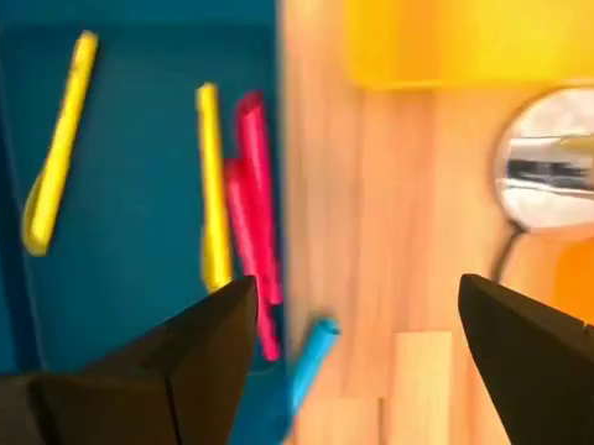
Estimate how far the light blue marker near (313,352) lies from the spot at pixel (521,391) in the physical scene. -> 197 mm
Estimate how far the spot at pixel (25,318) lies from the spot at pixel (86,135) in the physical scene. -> 127 mm
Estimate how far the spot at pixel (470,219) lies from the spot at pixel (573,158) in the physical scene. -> 69 mm
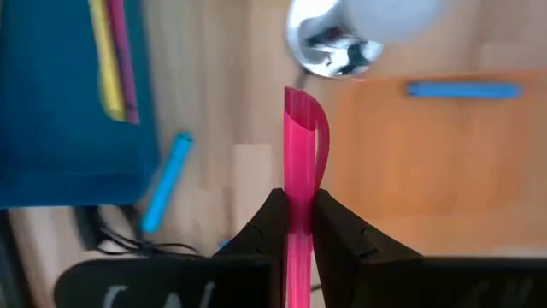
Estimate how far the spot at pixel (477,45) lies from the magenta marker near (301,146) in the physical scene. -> 311 mm
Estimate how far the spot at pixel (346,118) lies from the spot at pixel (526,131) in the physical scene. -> 223 mm
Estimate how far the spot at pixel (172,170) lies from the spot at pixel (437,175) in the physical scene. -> 309 mm
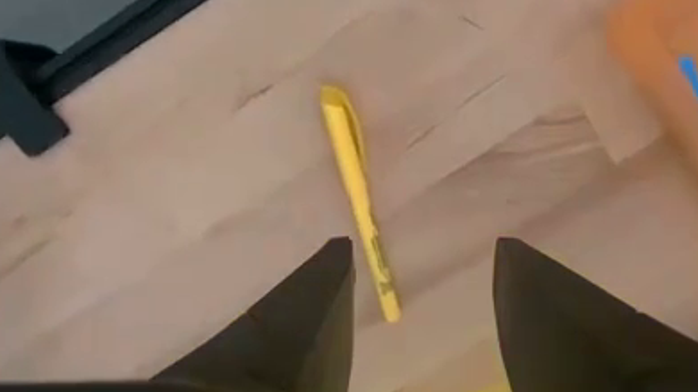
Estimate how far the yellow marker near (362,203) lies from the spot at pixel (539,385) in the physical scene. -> 236 mm
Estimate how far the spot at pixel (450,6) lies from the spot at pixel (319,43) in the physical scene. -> 73 mm
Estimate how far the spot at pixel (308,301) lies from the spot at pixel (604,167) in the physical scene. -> 282 mm
